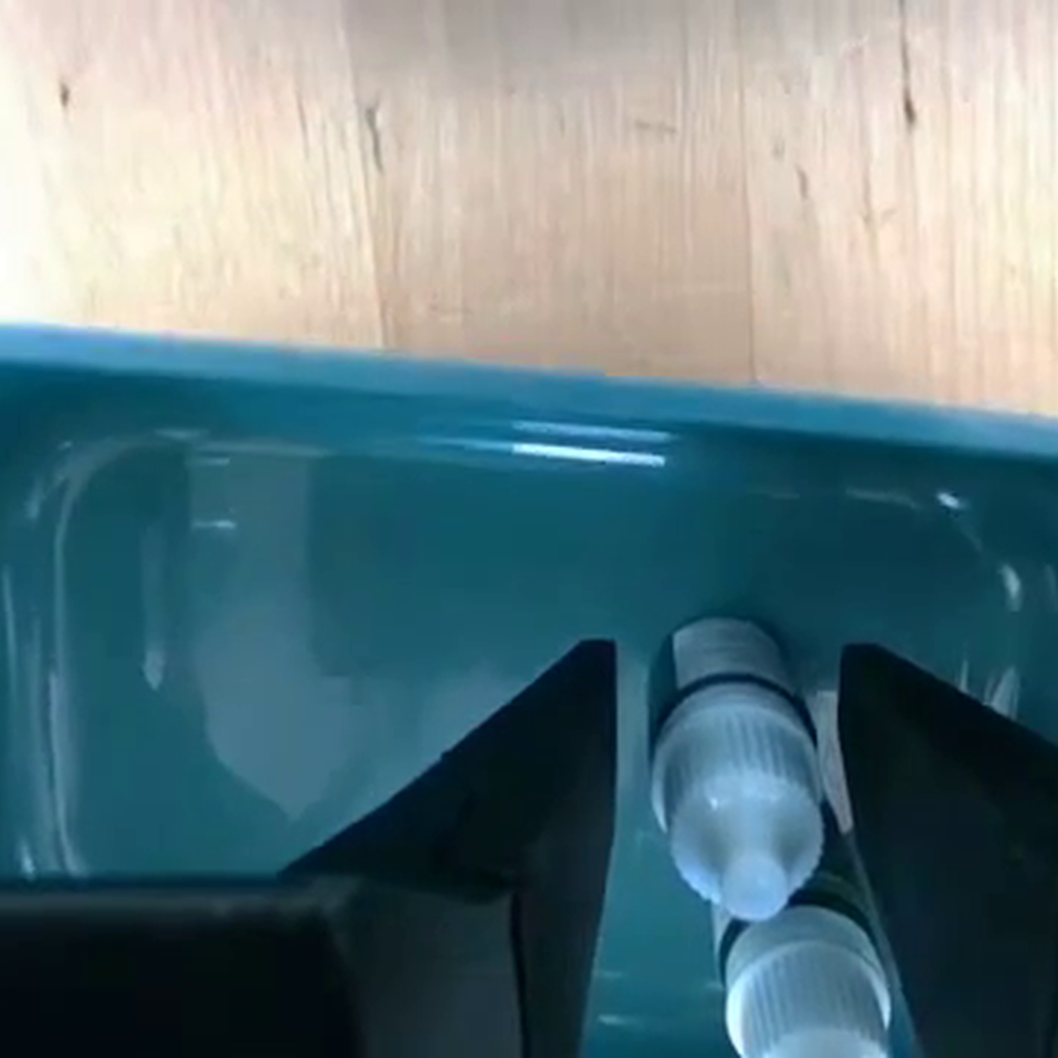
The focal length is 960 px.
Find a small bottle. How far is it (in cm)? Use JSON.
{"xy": [733, 745], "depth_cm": 9.5}
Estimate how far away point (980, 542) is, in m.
0.121
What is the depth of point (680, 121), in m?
0.116
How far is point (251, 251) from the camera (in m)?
0.121
